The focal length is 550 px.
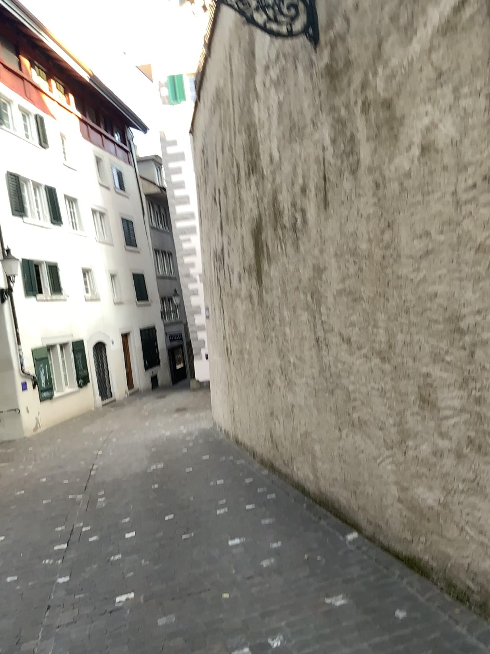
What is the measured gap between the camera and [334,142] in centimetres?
358

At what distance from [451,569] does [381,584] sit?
0.49 m

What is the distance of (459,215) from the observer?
2244 millimetres

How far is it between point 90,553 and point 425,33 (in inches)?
171

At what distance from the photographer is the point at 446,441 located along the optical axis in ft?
8.51

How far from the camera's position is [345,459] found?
13.3ft

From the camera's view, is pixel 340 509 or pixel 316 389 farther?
pixel 316 389

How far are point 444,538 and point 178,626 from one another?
146 cm

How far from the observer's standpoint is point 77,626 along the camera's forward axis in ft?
10.6

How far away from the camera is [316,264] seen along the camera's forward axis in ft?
14.0

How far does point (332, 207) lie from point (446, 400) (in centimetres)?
168

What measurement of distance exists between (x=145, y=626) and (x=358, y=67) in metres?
3.34

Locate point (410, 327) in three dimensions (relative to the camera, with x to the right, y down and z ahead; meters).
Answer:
(0.84, 0.00, 2.79)

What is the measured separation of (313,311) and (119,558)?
2460mm

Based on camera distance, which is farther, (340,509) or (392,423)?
(340,509)

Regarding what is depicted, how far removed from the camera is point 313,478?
4.82 meters

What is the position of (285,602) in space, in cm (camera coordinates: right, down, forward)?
(22, 148, 297)

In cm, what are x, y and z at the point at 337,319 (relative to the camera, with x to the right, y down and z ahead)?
(65, -5, 389)

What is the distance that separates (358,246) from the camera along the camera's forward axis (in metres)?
3.33

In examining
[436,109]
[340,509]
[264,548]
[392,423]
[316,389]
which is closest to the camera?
[436,109]

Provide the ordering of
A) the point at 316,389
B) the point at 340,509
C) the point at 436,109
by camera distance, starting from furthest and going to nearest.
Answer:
the point at 316,389
the point at 340,509
the point at 436,109

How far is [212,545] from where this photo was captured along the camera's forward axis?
4.15 m
